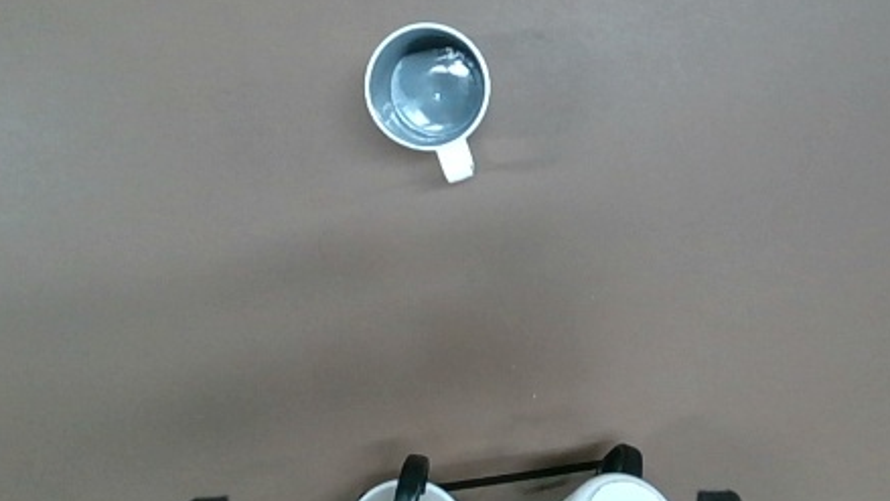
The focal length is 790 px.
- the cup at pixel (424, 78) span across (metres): 0.089
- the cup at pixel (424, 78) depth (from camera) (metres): 0.579
